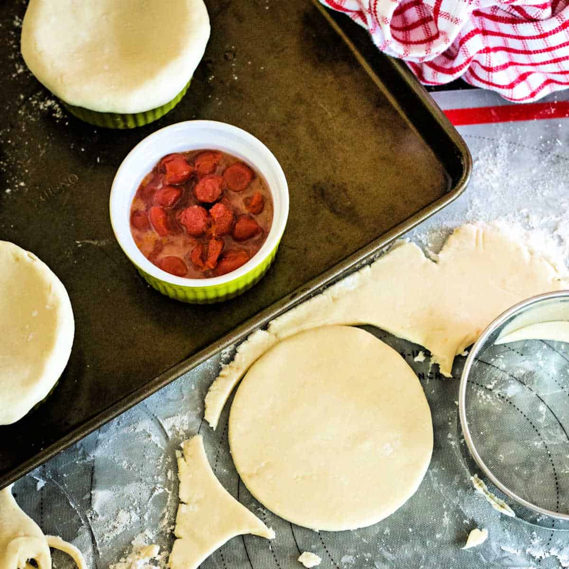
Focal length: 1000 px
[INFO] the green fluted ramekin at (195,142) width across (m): 0.10
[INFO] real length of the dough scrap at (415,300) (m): 0.21
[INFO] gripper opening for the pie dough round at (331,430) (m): 0.12
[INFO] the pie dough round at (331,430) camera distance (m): 0.58
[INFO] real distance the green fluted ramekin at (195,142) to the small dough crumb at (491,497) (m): 0.26
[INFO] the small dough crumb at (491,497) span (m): 0.03
